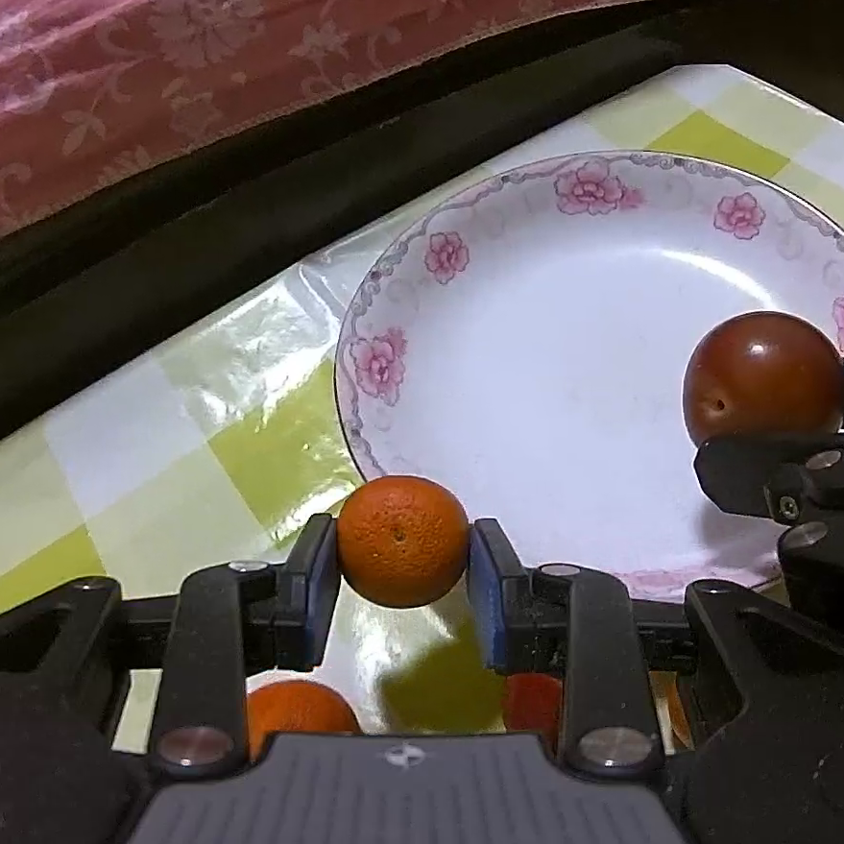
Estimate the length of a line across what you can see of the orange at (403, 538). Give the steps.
Physical span ≈ 2.8 cm
Edge pixels: (403, 475), (403, 609)
Apparent span = 609 − 475 = 134 px
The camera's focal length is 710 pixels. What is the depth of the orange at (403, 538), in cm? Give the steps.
Depth = focal length × physical span / apparent span = 710 × 2.8 / 134 = 14.8 cm
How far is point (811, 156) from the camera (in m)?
0.287
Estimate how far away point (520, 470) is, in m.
0.216
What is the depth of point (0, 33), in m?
0.217
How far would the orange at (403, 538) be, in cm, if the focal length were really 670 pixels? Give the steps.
Depth = focal length × physical span / apparent span = 670 × 2.8 / 134 = 14.0 cm
